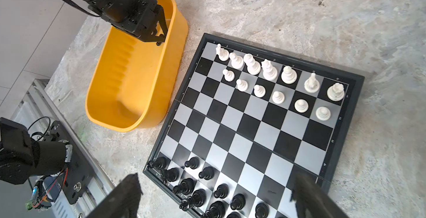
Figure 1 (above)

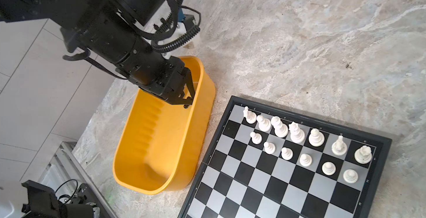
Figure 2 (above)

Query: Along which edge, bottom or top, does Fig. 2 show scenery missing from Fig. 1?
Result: top
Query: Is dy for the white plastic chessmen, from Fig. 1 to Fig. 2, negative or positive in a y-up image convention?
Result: negative
